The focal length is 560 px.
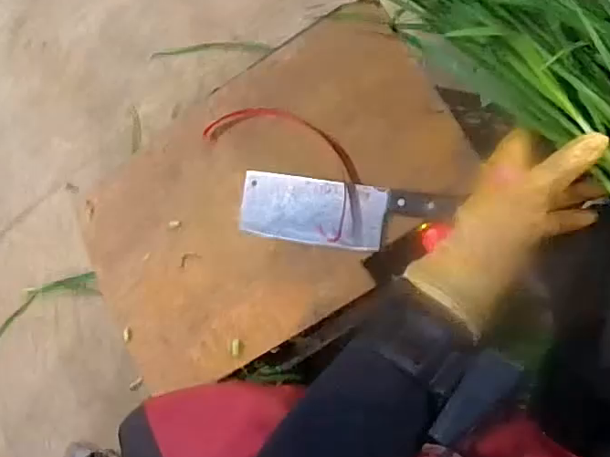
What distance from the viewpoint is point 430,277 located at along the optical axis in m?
0.36

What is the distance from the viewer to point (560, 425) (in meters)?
0.41

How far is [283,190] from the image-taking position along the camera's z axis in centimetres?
63.2

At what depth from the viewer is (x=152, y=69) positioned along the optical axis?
1.05m

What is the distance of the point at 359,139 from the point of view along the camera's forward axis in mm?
610

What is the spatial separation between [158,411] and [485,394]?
0.32 m

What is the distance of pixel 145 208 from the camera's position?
0.69 m

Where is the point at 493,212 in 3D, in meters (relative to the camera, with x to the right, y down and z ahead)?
(0.123, -0.010, 0.355)

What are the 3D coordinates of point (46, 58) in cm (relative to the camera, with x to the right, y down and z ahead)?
(-59.6, -32.1, 110.5)

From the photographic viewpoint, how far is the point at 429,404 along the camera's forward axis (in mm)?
331

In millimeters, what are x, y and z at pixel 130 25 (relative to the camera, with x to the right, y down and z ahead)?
(-388, -387, 1085)

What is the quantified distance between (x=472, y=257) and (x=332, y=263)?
267 mm

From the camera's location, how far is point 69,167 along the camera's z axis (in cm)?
102.5

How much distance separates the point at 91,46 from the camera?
42.92 inches
